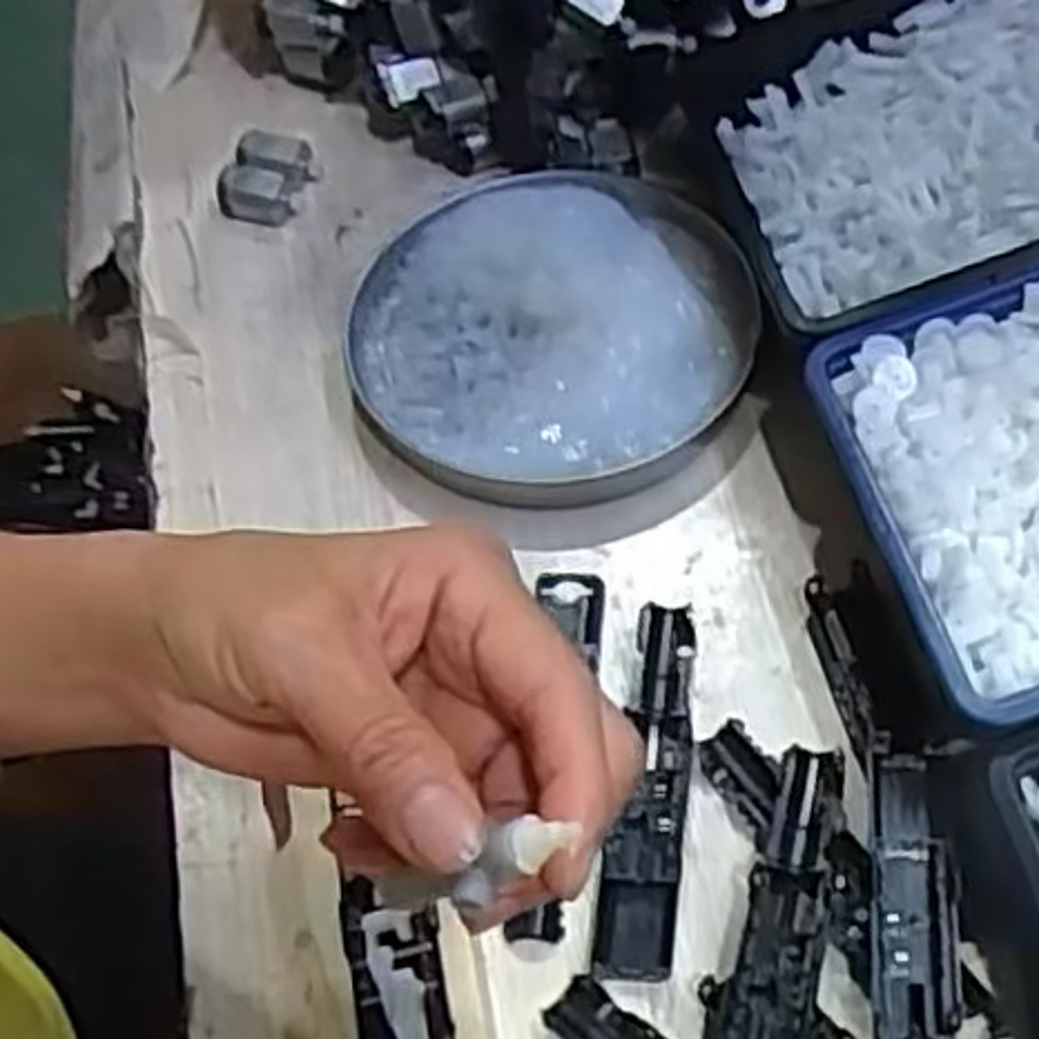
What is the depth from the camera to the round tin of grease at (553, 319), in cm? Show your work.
Edge pixels: (345, 335), (762, 335)
Real size across the line of sight ≈ 14.9 cm
Size in pixels = 762 - 345 = 417 px
Focal length ≈ 1380 px
Distance from the camera = focal length × real size / size in pixels = 1380 × 14.9 / 417 = 49.3 cm
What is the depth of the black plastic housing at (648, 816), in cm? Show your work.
Edge pixels: (670, 606), (629, 982)
Real size across the line of sight ≈ 11.3 cm
Size in pixels = √((670 - 629)² + (982 - 606)²) = 378 px
Distance from the camera = focal length × real size / size in pixels = 1380 × 11.3 / 378 = 41.3 cm
